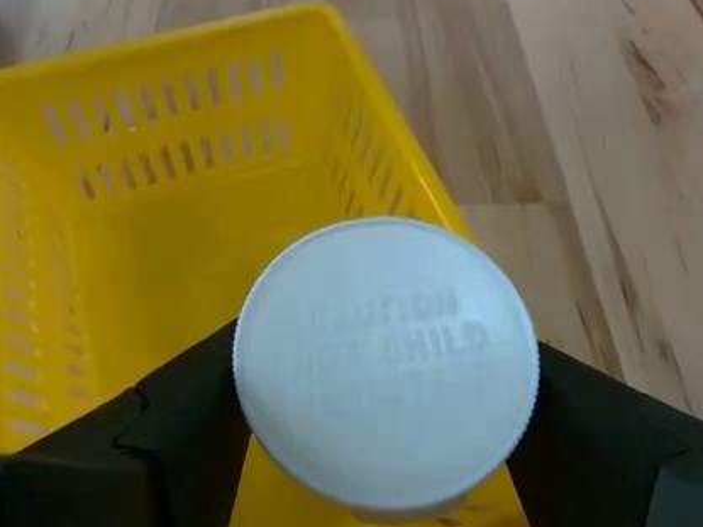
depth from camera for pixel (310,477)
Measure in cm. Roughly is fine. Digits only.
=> 7
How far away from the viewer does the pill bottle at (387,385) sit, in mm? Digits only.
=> 77
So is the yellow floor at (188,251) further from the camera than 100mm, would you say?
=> Yes
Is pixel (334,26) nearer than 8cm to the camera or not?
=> No
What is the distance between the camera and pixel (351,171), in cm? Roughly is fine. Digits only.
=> 17
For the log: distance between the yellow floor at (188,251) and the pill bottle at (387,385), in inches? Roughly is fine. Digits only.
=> 5
